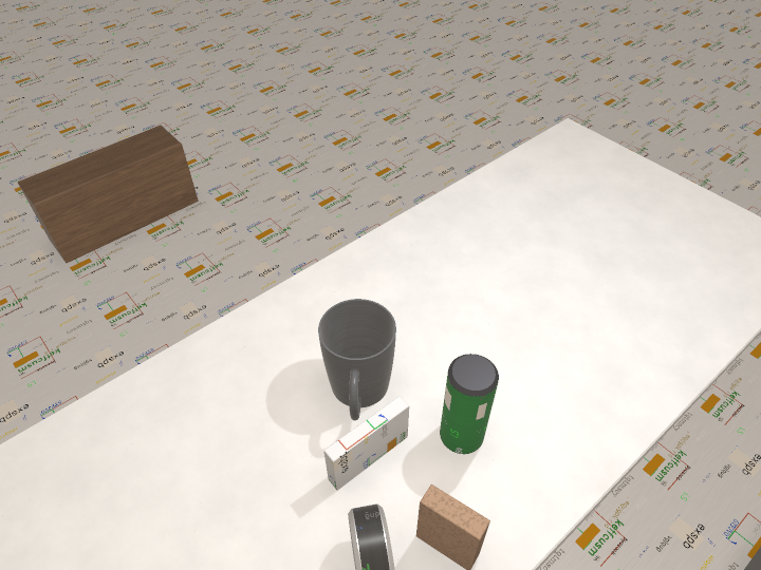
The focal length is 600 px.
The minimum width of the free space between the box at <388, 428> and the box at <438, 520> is 3 in.
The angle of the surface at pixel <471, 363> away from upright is 90°.
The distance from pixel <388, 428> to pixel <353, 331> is 6 in.
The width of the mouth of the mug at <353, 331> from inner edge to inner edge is 3 in.
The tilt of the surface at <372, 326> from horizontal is 87°.
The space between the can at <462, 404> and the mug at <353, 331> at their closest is 3 in.
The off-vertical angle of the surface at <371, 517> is 64°.
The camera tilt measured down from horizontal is 47°.
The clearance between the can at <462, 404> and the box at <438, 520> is 3 in.
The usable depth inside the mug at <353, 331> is 4 in.
